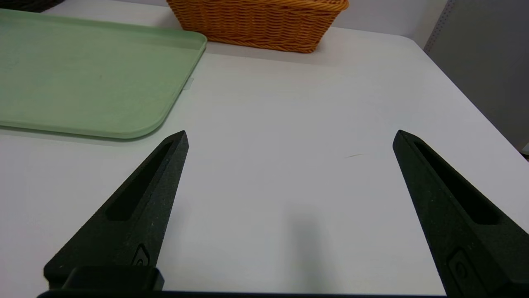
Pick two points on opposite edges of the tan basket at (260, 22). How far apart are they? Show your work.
Physical span ≈ 23.6 cm
Edge pixels: (181, 26), (330, 26)
Apparent span = 330 − 181 = 149 px
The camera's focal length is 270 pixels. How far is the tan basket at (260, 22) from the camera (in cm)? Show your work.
Depth = focal length × physical span / apparent span = 270 × 23.6 / 149 = 42.8 cm
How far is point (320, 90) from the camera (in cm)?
36.0
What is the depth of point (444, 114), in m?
0.349
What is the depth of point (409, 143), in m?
0.107
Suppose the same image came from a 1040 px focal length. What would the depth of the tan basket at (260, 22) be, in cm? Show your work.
Depth = focal length × physical span / apparent span = 1040 × 23.6 / 149 = 164.7 cm
